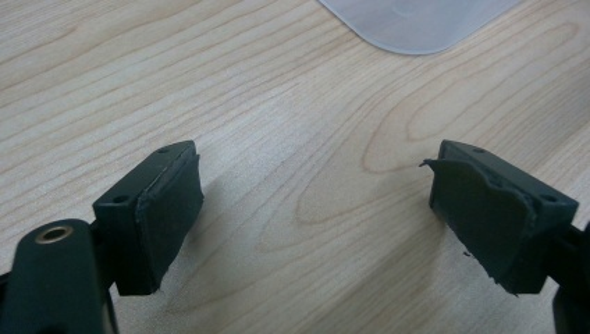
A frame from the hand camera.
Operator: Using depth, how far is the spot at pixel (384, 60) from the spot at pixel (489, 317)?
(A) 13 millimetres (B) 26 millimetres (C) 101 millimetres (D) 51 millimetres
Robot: C
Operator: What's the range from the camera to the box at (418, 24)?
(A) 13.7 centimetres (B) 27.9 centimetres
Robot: A
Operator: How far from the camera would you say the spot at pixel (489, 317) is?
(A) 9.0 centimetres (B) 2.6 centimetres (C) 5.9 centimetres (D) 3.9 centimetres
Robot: A
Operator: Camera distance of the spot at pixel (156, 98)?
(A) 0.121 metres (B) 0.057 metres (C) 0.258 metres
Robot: A
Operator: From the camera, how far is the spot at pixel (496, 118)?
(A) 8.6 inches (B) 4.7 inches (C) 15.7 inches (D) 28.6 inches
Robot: B
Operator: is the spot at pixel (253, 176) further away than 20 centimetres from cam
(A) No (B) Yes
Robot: A
